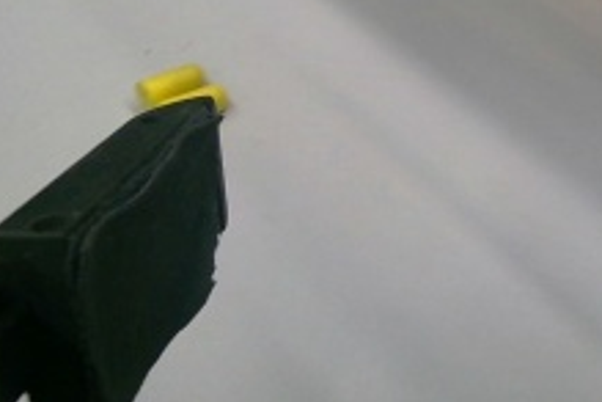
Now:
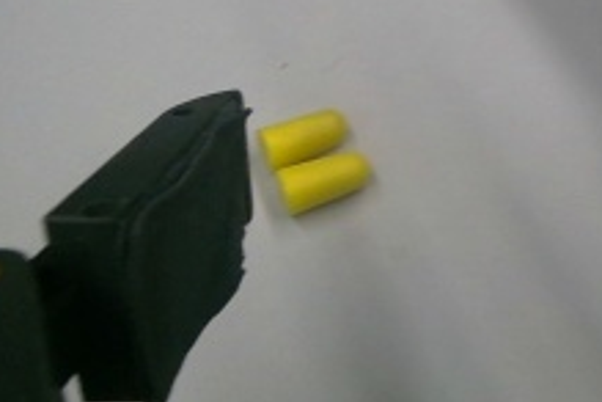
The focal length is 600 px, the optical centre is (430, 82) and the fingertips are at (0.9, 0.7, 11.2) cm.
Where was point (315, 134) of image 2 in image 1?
[182, 77]
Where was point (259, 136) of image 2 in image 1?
[138, 85]
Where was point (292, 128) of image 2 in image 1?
[164, 75]
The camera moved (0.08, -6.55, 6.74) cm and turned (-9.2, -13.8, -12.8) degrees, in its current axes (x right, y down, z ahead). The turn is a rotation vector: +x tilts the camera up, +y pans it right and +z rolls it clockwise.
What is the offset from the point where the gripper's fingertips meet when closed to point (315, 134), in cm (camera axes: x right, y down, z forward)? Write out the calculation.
Match in image 1: (182, 77)
Lens distortion: small
Corrected for the turn = (182, 77) rotated by (9.2, 13.8, 12.8) degrees = (352, -54)
Disparity in y = -54 - 134 = -188 px
Pixels from centre = -54 - 82 = -136 px
Depth = (focal length * move down - pixels from centre * move ahead) / disparity = (600 * (-6.55) - (-136) * 6.74) / (-188) = (-3930 - (-916.64)) / (-188) = -3013.36 / (-188) = 16.0 cm
Right of the camera = (x - centre x) * depth / focal length = (315 - 430) * 16.0 / 600 = -3.1 cm
Down from the camera = (y - centre y) * depth / focal length = (134 - 82) * 16.0 / 600 = 1.4 cm
From the fingertips = (right, down, depth) - fingertips = (-3.1, 1.4, 16.0) - (0.9, 0.7, 11.2) = (-4.0, 0.7, 4.8) cm
Between the fingers? no
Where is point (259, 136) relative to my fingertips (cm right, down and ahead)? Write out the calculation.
Match in image 1: (138, 85)
Lens distortion: small
Corrected for the turn = (138, 85) rotated by (9.2, 13.8, 12.8) degrees = (313, -54)
Disparity in y = -54 - 136 = -190 px
Pixels from centre = -54 - 82 = -136 px
Depth = (focal length * move down - pixels from centre * move ahead) / disparity = (600 * (-6.55) - (-136) * 6.74) / (-190) = (-3930 - (-916.64)) / (-190) = -3013.36 / (-190) = 15.9 cm
Right of the camera = (x - centre x) * depth / focal length = (259 - 430) * 15.9 / 600 = -4.5 cm
Down from the camera = (y - centre y) * depth / focal length = (136 - 82) * 15.9 / 600 = 1.4 cm
From the fingertips = (right, down, depth) - fingertips = (-4.5, 1.4, 15.9) - (0.9, 0.7, 11.2) = (-5.4, 0.7, 4.7) cm
Between the fingers? no
